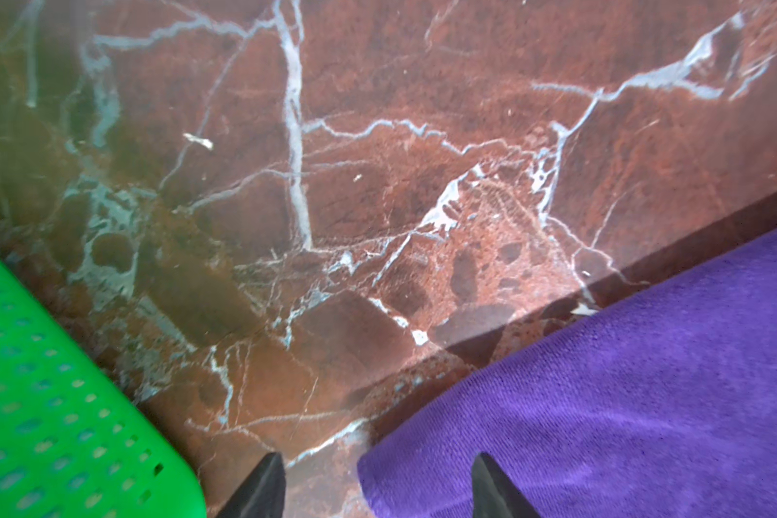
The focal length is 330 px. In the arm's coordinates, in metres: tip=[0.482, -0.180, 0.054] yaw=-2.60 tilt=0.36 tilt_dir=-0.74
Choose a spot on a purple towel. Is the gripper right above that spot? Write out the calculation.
Purple towel: pixel (646, 400)
Going straight down, the gripper lands at: (387, 403)
Gap right in the picture: about 0.095 m
Gap up in the picture: about 0.010 m
Picture right, in the arm's axes = (cos(yaw), sin(yaw)) = (cos(-2.60), sin(-2.60)) = (-0.857, -0.516)
Picture up, in the arm's axes = (-sin(yaw), cos(yaw)) = (0.516, -0.857)
Move = gap right * picture right + gap up * picture up = 0.095 * (-0.857, -0.516) + 0.010 * (0.516, -0.857) = (-0.076, -0.058) m
New position = tip + move = (0.482, -0.180) + (-0.076, -0.058) = (0.406, -0.238) m
Distance to move = sqrt((-0.076)^2 + (-0.058)^2) = 0.096 m
Lined up (within 0.02 m)? 0.096 >= 0.02, so no
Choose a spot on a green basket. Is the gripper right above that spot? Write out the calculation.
Green basket: pixel (15, 425)
Going straight down, the gripper lands at: (387, 403)
Gap right in the picture: about -0.113 m
Gap up in the picture: about 0.010 m (measured in the arm's xy plane; from this camera angle, the point appears below the landing spot)
Picture right, in the arm's axes = (cos(yaw), sin(yaw)) = (cos(-2.60), sin(-2.60)) = (-0.857, -0.516)
Picture up, in the arm's axes = (-sin(yaw), cos(yaw)) = (0.516, -0.857)
Move = gap right * picture right + gap up * picture up = -0.113 * (-0.857, -0.516) + 0.010 * (0.516, -0.857) = (0.102, 0.050) m
New position = tip + move = (0.482, -0.180) + (0.102, 0.050) = (0.584, -0.130) m
Distance to move = sqrt(0.102^2 + 0.050^2) = 0.114 m
Lined up (within 0.02 m)? 0.114 >= 0.02, so no
